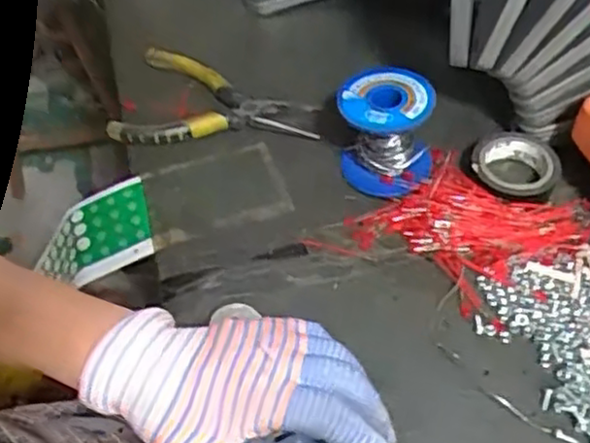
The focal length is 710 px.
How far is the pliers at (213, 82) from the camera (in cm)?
52.6
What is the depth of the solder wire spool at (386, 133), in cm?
48.4
